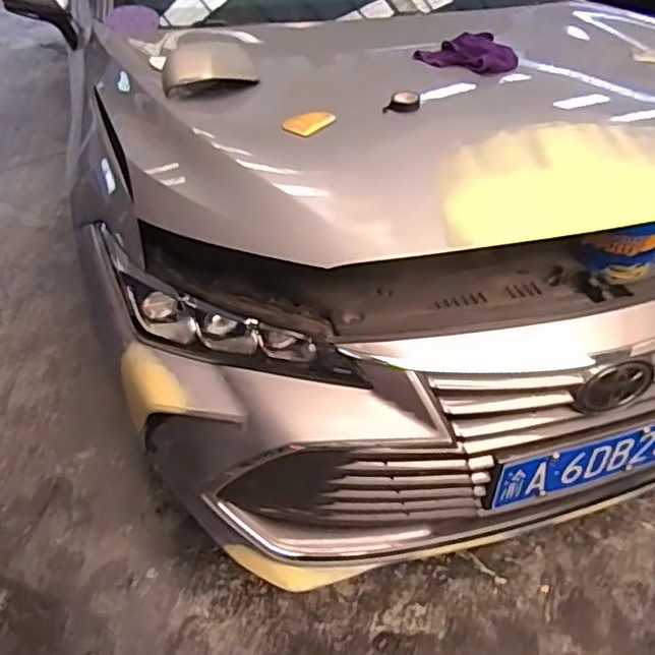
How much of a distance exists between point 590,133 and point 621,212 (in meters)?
0.170

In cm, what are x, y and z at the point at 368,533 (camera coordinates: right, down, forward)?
(8.9, 44.4, 135.7)

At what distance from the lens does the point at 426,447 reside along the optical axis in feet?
3.726

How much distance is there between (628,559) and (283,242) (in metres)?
1.294

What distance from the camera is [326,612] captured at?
60.47 inches

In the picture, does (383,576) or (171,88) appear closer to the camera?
(171,88)

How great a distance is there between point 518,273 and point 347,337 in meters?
0.387

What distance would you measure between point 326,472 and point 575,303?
56.8cm

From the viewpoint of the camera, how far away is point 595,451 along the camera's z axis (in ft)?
4.138

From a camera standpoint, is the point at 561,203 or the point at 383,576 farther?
the point at 383,576

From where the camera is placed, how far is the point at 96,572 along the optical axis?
164.8 centimetres

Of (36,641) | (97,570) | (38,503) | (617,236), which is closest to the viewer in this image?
(617,236)

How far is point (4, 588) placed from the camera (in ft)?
5.311

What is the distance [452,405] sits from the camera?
1.141 meters

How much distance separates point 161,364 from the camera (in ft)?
4.027

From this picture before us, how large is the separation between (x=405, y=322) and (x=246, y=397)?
0.328m

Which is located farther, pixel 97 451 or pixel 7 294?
pixel 7 294

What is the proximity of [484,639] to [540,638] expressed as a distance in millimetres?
133

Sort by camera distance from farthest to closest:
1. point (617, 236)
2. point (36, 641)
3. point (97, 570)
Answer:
point (97, 570) → point (36, 641) → point (617, 236)

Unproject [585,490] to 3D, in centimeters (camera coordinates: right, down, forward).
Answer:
(54.8, 34.7, 133.7)

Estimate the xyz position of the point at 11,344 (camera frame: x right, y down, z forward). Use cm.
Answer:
(-120.3, 6.4, 239.6)

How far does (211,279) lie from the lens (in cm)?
122.9

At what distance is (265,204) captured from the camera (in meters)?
1.086
